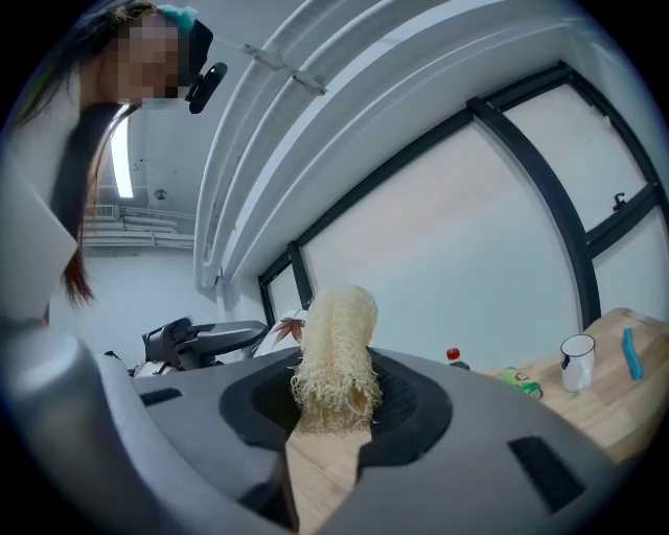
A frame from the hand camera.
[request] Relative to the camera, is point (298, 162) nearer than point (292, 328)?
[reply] no
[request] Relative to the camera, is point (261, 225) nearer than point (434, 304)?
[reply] no
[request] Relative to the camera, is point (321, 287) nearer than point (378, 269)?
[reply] no
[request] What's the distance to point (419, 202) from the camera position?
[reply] The depth is 76.5 cm.
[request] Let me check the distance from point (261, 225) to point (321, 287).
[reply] Approximately 77.2 cm.
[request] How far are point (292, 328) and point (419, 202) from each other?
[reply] I'd say 90.4 cm.
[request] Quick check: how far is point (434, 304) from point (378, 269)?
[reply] That's roughly 37.4 cm.
